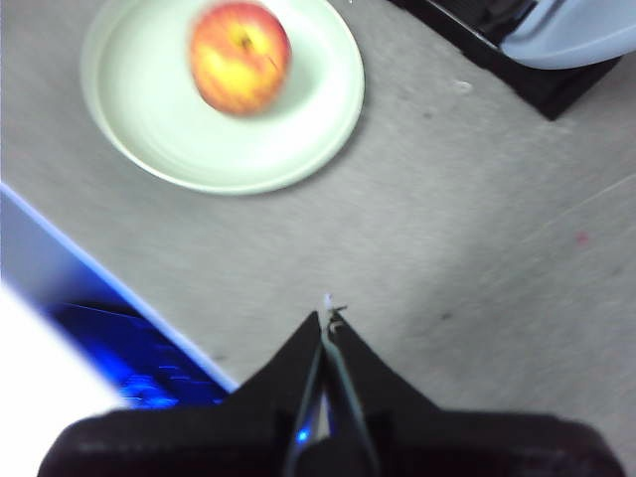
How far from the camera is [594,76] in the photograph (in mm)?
332

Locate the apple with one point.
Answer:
[239, 56]

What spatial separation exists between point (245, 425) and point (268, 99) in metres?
0.290

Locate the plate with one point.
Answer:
(299, 130)

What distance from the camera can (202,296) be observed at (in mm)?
307

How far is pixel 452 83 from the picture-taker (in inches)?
15.22

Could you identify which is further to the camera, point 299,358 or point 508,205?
point 508,205

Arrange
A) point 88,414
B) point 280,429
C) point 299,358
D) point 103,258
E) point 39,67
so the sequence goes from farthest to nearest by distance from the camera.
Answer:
point 39,67
point 103,258
point 88,414
point 299,358
point 280,429

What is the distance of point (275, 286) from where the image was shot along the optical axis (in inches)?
12.45

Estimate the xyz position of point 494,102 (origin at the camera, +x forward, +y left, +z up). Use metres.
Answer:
(0.387, -0.145, 0.116)

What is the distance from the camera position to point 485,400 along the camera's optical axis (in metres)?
0.314

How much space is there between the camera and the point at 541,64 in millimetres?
327

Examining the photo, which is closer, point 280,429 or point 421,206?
point 280,429

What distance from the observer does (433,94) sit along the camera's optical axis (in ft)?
1.250

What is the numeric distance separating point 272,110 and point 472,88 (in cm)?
17.4

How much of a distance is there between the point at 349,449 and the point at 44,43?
15.33 inches

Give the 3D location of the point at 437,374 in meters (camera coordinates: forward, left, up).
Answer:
(0.315, -0.078, -0.096)

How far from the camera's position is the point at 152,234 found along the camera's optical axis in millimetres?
314

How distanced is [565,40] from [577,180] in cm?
11.5
